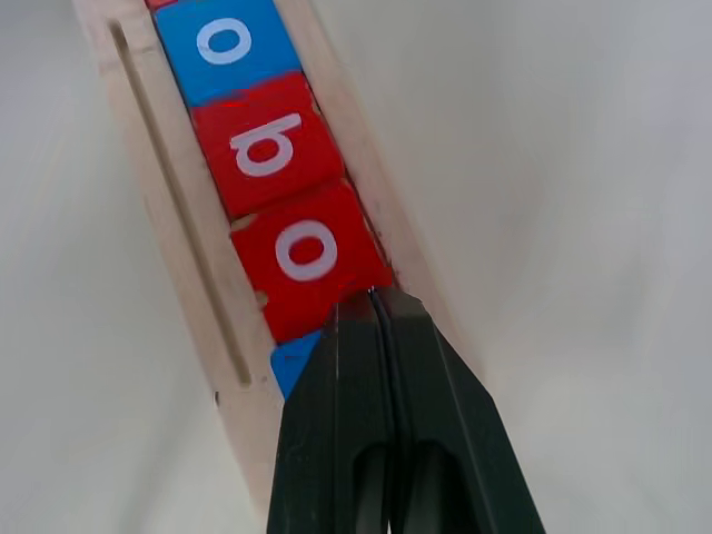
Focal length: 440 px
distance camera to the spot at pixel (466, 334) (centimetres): 11.0
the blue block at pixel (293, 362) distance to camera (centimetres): 9.8
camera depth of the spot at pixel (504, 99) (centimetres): 12.0
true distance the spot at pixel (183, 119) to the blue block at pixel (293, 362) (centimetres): 6.6
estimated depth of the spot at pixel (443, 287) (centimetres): 11.2
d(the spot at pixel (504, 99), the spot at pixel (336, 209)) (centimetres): 5.9
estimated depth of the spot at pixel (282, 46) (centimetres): 11.2
